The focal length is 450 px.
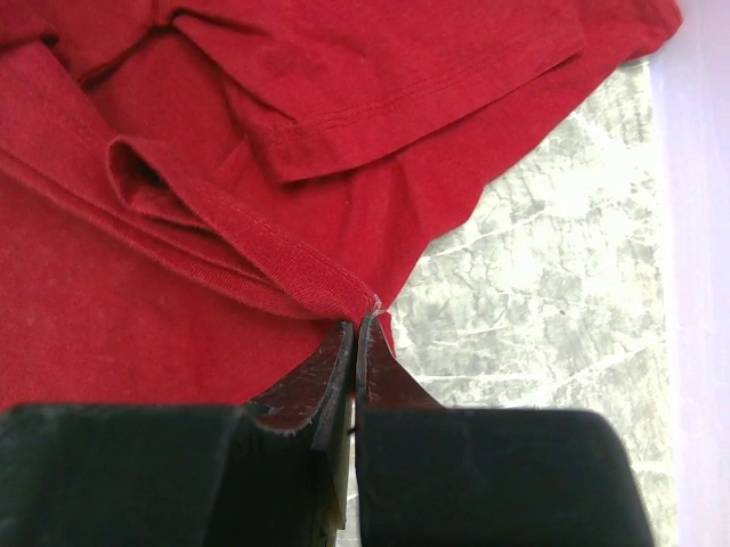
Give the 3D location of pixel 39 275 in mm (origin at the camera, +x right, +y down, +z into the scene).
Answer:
(-133, 2, 177)

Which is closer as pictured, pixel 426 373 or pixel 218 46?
pixel 218 46

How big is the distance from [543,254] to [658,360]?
117mm

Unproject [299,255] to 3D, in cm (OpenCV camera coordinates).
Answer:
(-2.5, -0.5, 15.2)

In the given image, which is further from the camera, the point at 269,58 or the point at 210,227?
the point at 269,58

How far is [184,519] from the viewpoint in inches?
1.15

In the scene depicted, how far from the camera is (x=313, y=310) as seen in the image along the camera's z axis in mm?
155

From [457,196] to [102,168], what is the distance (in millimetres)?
153

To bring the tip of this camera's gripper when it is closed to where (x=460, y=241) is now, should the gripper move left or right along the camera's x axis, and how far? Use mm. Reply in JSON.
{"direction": "right", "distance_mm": 52}

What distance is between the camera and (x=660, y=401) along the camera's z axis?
295 millimetres

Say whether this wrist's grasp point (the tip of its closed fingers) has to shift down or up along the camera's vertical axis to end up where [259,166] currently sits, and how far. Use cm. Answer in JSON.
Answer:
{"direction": "up", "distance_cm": 6.4}

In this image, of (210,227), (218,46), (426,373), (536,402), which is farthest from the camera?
(536,402)

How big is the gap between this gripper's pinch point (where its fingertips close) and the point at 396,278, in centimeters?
6.8

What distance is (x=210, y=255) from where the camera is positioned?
0.543ft

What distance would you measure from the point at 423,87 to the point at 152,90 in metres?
0.122

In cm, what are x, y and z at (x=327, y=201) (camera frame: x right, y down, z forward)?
(-2.1, -3.3, 21.0)

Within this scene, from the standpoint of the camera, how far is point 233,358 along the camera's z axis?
19.5cm

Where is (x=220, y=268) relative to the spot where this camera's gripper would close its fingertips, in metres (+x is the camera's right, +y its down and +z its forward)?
(-0.052, -0.020, 0.019)

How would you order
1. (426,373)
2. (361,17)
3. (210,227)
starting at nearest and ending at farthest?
1. (210,227)
2. (361,17)
3. (426,373)

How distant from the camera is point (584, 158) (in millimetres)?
267

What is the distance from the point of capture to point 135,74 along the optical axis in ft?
0.604

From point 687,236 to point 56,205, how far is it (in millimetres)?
338

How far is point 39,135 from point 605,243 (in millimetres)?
286

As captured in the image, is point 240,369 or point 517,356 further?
point 517,356

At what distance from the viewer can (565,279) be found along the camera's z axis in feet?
0.872

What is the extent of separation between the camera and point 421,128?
8.48 inches

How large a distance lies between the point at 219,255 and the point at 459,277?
129mm
